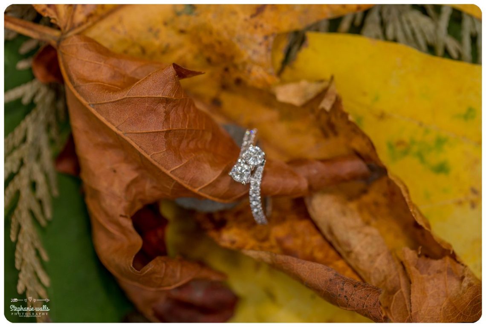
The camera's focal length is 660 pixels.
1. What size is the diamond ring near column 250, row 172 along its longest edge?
~0.019 metres.
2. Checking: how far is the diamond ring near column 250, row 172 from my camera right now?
~0.133 metres.
